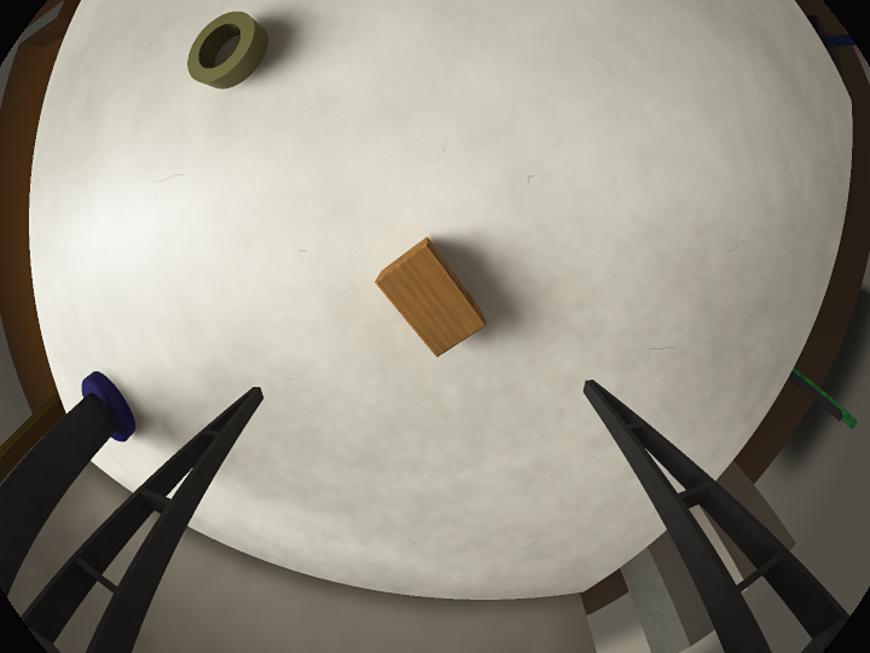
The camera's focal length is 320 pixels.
Relative to the camera, the roll of tape seen at (241,59) sits at a depth of 11 centimeters.
For the arm to point straight at the roll of tape seen at (241,59), its up/down shift in the gripper's own frame is 15 centimeters up.
Centering the tool tip on the roll of tape seen at (241,59) calls for a sideways translation of 10 centimeters to the left.
Along where the gripper points, the separation between its tips and the block seen at (430,298) is 8 centimeters.
Laterally, point (342,171) lies away from the gripper tips by 5 centimeters to the left.
Point (430,337) is located 8 centimeters from the end effector's fingertips.
The side offset from the fingertips to point (662,350) works out to 19 centimeters to the right.
In the camera picture, the vertical way to aim at point (342,171) is up.
